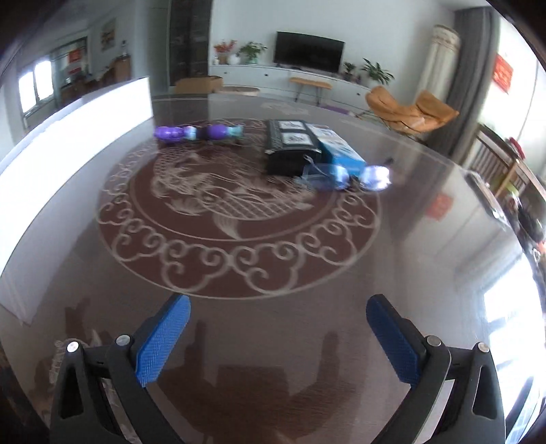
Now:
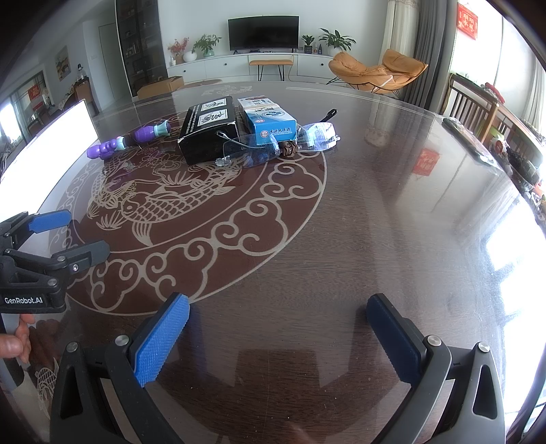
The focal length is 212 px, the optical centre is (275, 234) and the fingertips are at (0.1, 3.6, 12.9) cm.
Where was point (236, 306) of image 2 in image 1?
[322, 301]
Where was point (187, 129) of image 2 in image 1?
[273, 142]
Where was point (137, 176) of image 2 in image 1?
[212, 170]
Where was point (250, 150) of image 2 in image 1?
[327, 178]
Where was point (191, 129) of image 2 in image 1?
[278, 144]
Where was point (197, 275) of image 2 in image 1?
[287, 272]
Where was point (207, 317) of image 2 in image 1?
[297, 307]
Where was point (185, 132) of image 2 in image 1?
[272, 145]
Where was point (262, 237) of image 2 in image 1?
[337, 251]
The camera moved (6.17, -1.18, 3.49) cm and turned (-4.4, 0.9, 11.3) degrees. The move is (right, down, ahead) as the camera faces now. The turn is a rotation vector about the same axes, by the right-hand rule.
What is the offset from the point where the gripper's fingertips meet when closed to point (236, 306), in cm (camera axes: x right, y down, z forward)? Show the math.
In image 1: (322, 301)
Lens distortion: small
Corrected for the turn = (322, 301) rotated by (4.4, -0.9, -11.3) degrees = (328, 274)
Shift in x = 328 − 236 = 92 px
Pixels from centre = 328 − 275 = 53 px
Depth = (focal length × move right − pixels from centre × move ahead) ÷ shift = (212 × 6.17 − 53 × 3.49) ÷ 92 = (1308.04 − 184.97) ÷ 92 = 1123.07 ÷ 92 = 12.2 cm
Right of the camera ≈ -2.4 cm
Down from the camera ≈ 4.4 cm
From the fingertips = (right, down, depth) − fingertips = (-2.4, 4.4, 12.2) − (0.1, 3.6, 12.9) = (-2.5, 0.8, -0.7) cm
Would closing now pinch that exact spot? maybe
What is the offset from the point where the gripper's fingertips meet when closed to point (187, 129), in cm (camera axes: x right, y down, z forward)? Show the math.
In image 1: (273, 142)
Lens distortion: too large to triangulate
Depth by eye ≈ 18.4 cm
Right of the camera ≈ -9.1 cm
Down from the camera ≈ -10.8 cm
From the fingertips = (right, down, depth) − fingertips = (-9.1, -10.8, 18.4) − (0.1, 3.6, 12.9) = (-9.2, -14.4, 5.5) cm
Would closing now pinch that exact spot? no
